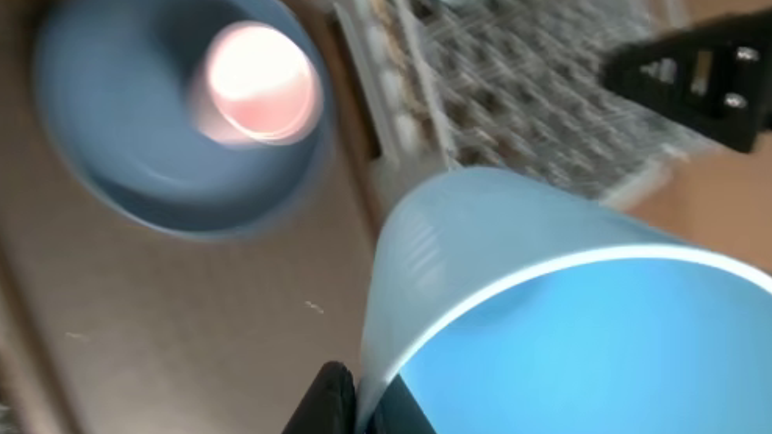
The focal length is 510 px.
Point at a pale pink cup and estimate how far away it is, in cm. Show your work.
Position in the image: (257, 89)
Edges: (257, 24), (257, 142)
Apparent size = 142 - 24 = 118 px
Physical size: about 8.0 cm
Depth = focal length * physical size / apparent size = 510 * 8.0 / 118 = 34.6 cm
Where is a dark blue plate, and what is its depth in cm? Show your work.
Position in the image: (127, 33)
Edges: (82, 179), (287, 11)
Apparent size = sqrt((287 - 82)^2 + (179 - 11)^2) = 265 px
Physical size: about 19.9 cm
Depth = focal length * physical size / apparent size = 510 * 19.9 / 265 = 38.3 cm
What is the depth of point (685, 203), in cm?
86.2
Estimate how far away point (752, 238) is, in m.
0.826
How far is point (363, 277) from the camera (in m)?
0.479
